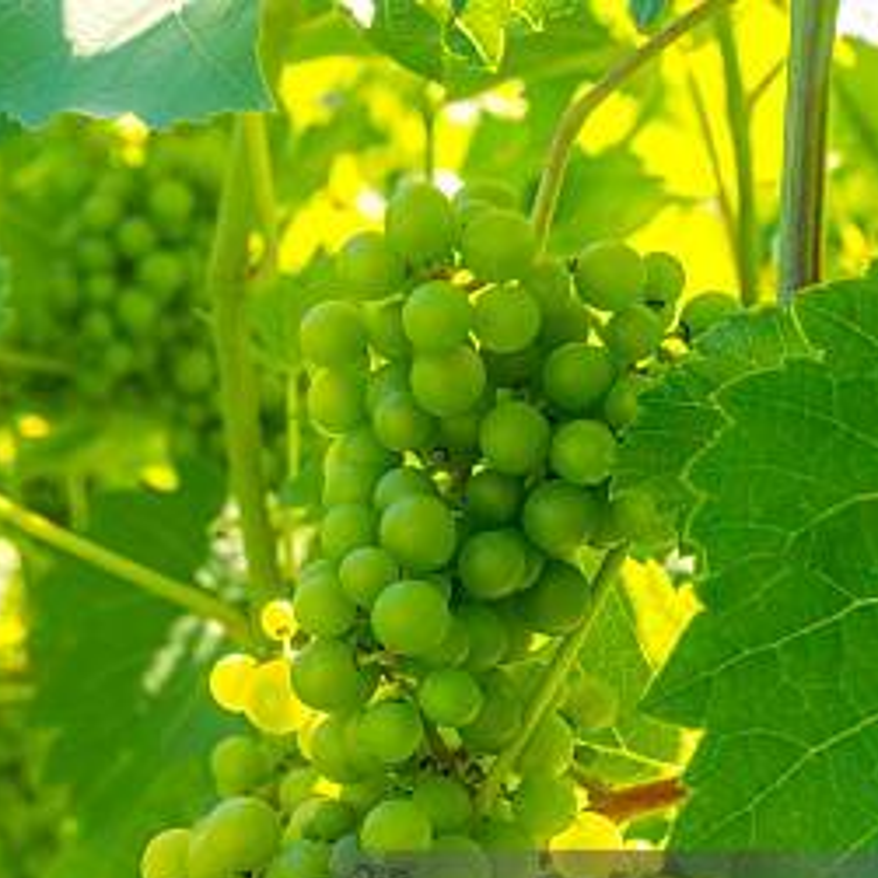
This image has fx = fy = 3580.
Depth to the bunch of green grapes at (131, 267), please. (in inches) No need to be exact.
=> 37 in
